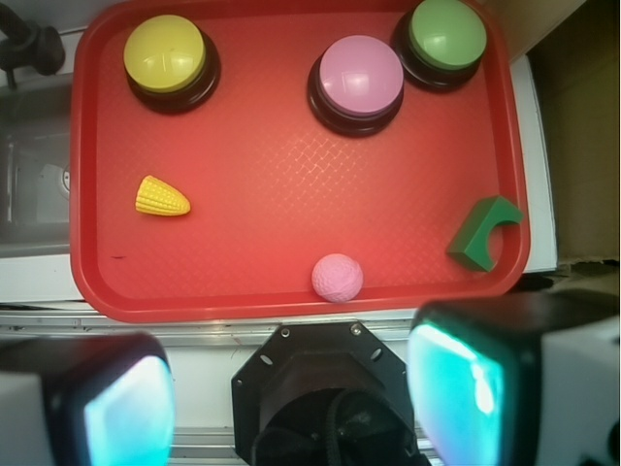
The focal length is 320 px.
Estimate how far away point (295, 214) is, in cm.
28.6
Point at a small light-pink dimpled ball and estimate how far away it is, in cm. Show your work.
Position in the image: (337, 276)
Endpoints: (311, 278), (363, 278)
Apparent size = 363 - 311 = 52 px
Physical size ≈ 4.1 cm
Distance from the camera = focal length · physical size / apparent size = 320 · 4.1 / 52 = 25.2 cm
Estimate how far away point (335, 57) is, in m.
0.259
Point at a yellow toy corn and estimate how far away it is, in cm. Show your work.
Position in the image: (160, 197)
Endpoints: (138, 192), (191, 205)
Apparent size = √((191 - 138)² + (205 - 192)²) = 55 px
Physical size ≈ 4.3 cm
Distance from the camera = focal length · physical size / apparent size = 320 · 4.3 / 55 = 25.0 cm
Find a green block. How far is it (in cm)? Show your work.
Position in the image: (483, 233)
Endpoints: (465, 266), (506, 199)
Apparent size = √((506 - 465)² + (266 - 199)²) = 79 px
Physical size ≈ 6.6 cm
Distance from the camera = focal length · physical size / apparent size = 320 · 6.6 / 79 = 26.7 cm
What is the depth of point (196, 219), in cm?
28.5
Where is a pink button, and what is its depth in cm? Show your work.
Position in the image: (361, 76)
Endpoints: (318, 75), (403, 75)
Apparent size = 403 - 318 = 85 px
Physical size ≈ 7.0 cm
Distance from the camera = focal length · physical size / apparent size = 320 · 7.0 / 85 = 26.4 cm
